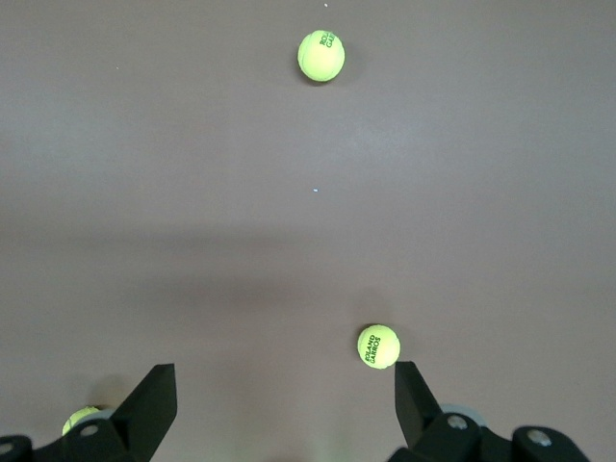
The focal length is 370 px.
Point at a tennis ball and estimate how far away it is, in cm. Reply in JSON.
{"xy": [321, 50], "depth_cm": 51.6}
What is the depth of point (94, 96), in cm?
58.8
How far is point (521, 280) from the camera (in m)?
0.626
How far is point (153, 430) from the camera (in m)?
0.133
